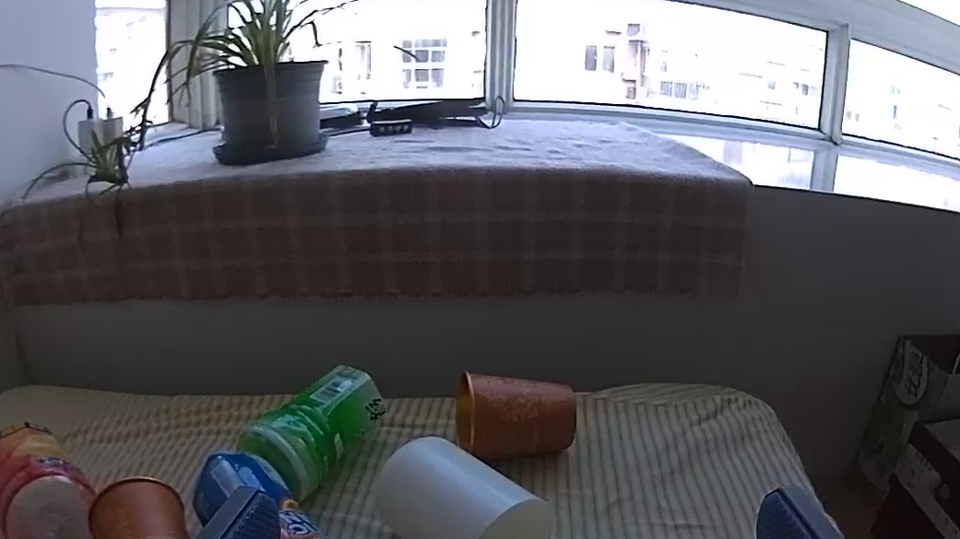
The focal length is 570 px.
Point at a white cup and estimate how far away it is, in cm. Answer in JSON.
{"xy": [476, 526], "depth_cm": 28.5}
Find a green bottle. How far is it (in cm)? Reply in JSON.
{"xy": [307, 435], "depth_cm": 36.8}
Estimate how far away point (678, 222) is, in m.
0.569
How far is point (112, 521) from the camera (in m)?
0.260
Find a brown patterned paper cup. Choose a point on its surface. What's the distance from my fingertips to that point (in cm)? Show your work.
Where the fingertips would meet: at (524, 483), depth ≈ 12.9 cm
Brown patterned paper cup: at (507, 418), depth ≈ 40.5 cm
Forward = object depth − fingertip depth = 40.5 − 12.9 = 27.6 cm
Right of the fingertips ≈ -1.0 cm
Down from the fingertips ≈ 2.9 cm
Total distance = √(forward² + right² + down²) = √(27.6² + (-1.0)² + 2.9²) = 27.8 cm
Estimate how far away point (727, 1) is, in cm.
112.4
